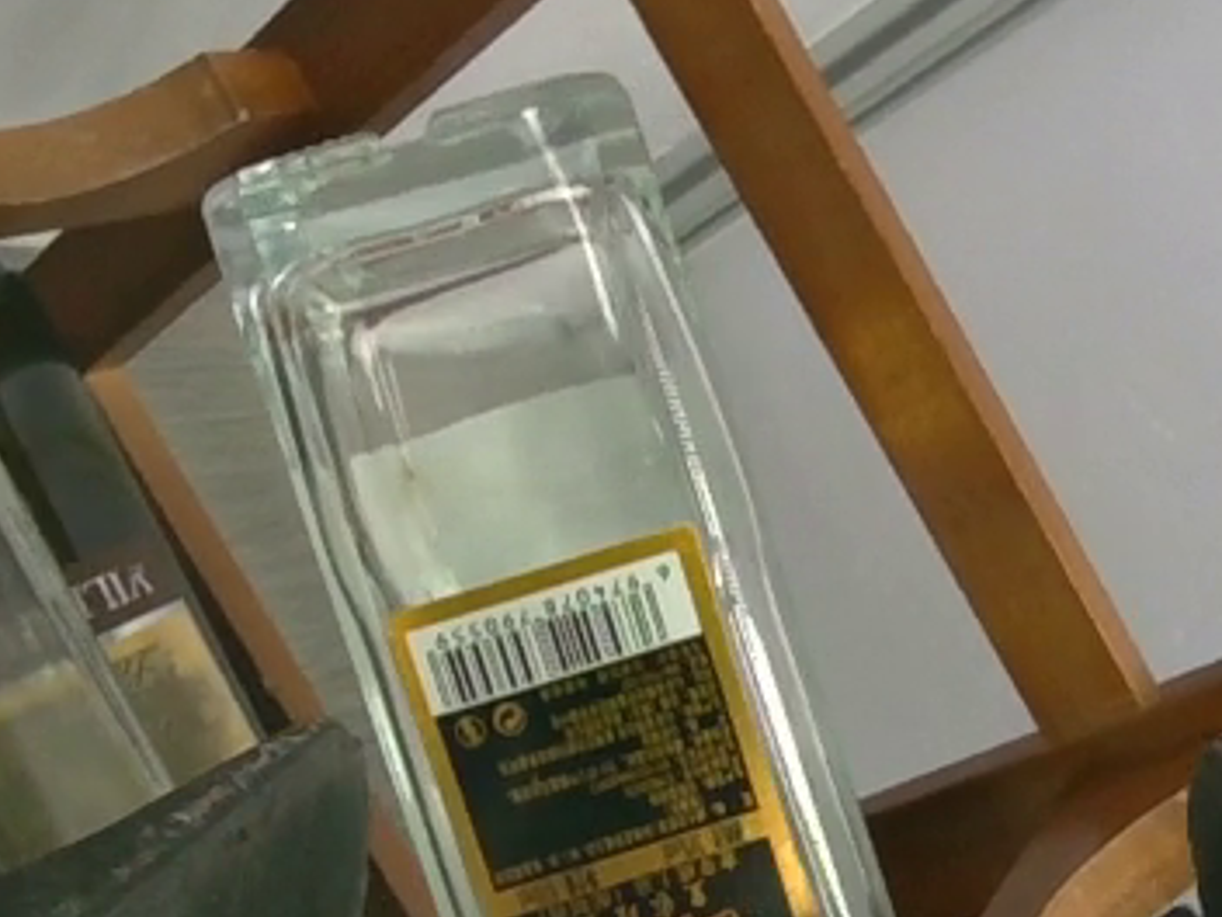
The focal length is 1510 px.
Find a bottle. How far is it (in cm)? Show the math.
Pixel: (446, 265)
Edges: (405, 797), (794, 667)
Size in the image = sqrt((794 - 405)^2 + (797 - 667)^2) = 410 px
True size: about 5.7 cm
Depth = focal length * true size / size in the image = 1510 * 5.7 / 410 = 21.0 cm
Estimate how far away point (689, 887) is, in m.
0.212
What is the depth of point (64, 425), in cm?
31.4
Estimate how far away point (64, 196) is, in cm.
26.8
